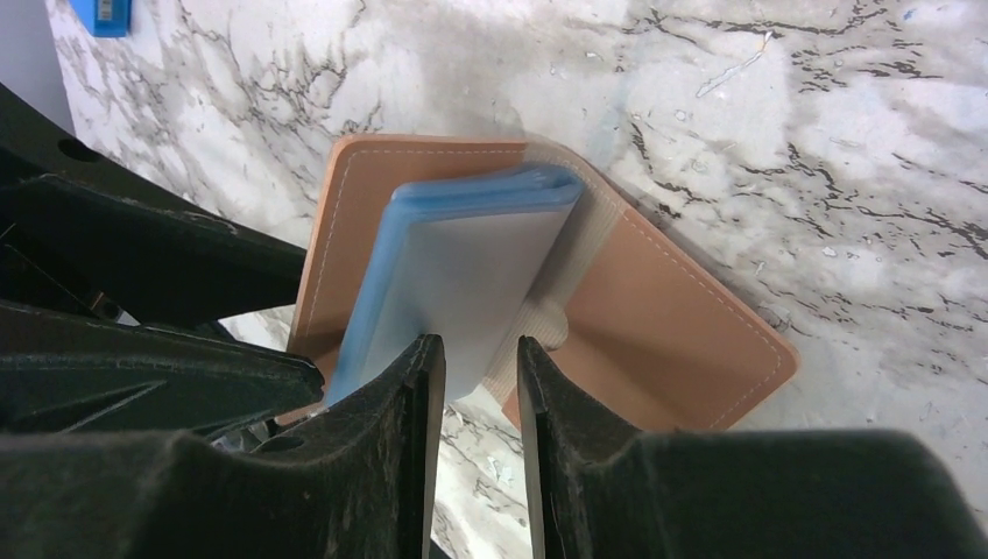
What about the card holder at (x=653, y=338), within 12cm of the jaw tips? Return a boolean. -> True
